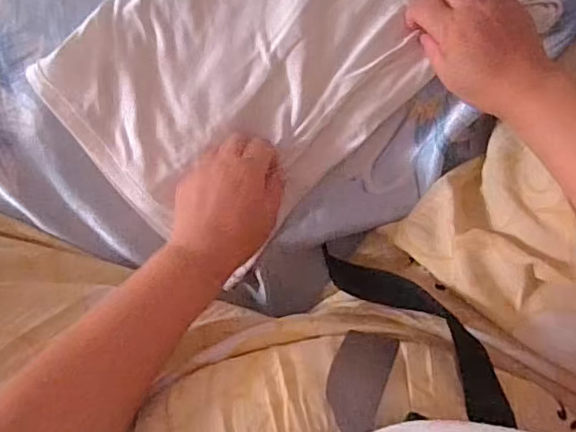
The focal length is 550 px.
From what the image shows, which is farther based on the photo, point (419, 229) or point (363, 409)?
point (419, 229)

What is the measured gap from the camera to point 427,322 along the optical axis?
0.416 metres

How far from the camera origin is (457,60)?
405 millimetres

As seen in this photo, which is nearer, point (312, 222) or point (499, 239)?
point (499, 239)

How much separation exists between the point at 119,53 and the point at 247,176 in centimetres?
15.6

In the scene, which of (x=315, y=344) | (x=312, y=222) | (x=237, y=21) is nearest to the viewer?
(x=315, y=344)

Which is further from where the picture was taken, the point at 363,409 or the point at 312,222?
the point at 312,222

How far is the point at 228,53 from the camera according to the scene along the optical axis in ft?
1.478

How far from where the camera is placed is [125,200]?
1.624 ft

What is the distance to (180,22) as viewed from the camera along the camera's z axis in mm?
446

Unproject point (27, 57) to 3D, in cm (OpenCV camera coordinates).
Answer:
(-22.3, -13.7, 45.9)

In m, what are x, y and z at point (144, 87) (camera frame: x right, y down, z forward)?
(-0.122, -0.111, 0.460)

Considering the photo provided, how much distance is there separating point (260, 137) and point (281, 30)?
0.093 metres

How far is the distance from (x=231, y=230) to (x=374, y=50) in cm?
19.3

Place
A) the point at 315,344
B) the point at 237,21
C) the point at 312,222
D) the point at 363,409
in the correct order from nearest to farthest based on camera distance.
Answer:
the point at 363,409 < the point at 315,344 < the point at 237,21 < the point at 312,222

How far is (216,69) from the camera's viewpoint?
0.455 m

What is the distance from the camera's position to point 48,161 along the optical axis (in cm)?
47.7

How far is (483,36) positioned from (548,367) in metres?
0.231

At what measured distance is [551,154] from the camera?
36.8cm

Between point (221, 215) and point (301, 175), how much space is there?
10.2 cm

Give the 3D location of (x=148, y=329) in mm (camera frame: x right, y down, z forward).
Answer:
(-89, 70, 371)

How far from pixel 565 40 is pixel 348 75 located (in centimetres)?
18.9

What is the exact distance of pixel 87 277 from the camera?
0.476 meters
